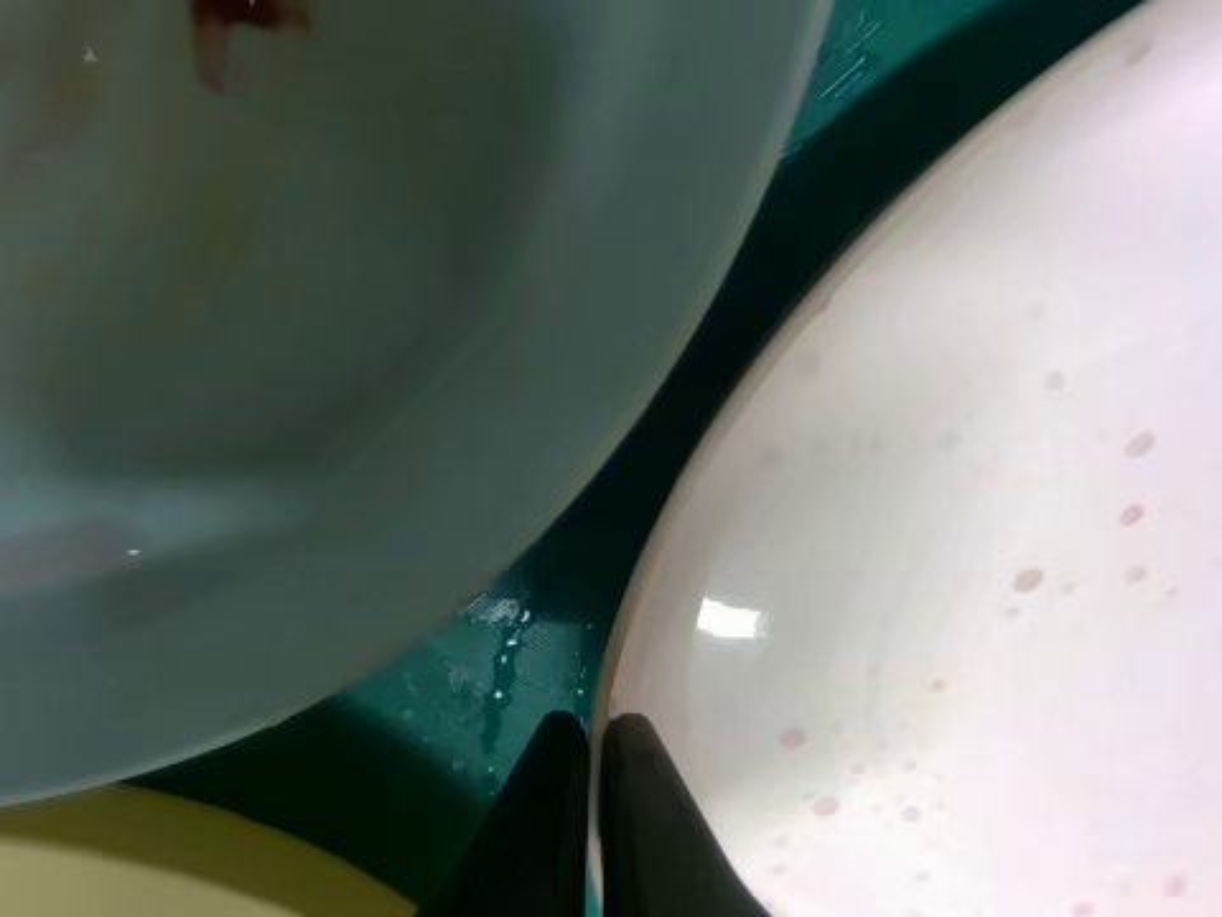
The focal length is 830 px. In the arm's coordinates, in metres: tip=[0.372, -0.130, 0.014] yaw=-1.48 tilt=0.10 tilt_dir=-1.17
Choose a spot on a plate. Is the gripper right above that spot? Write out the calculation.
Plate: pixel (1011, 622)
Where the gripper would land: (576, 652)
Error right in the picture ~ 0.059 m
Error up in the picture ~ 0.005 m
Picture right, in the arm's axes = (cos(yaw), sin(yaw)) = (cos(-1.48), sin(-1.48)) = (0.091, -0.996)
Picture up, in the arm's axes = (-sin(yaw), cos(yaw)) = (0.996, 0.091)
Move = error right * picture right + error up * picture up = 0.059 * (0.091, -0.996) + 0.005 * (0.996, 0.091) = (0.010, -0.058) m
New position = tip + move = (0.372, -0.130) + (0.010, -0.058) = (0.382, -0.188) m
Distance to move = sqrt(0.010**2 + (-0.058)**2) = 0.059 m
Lined up (within 0.02 m)? 0.059 >= 0.02, so no
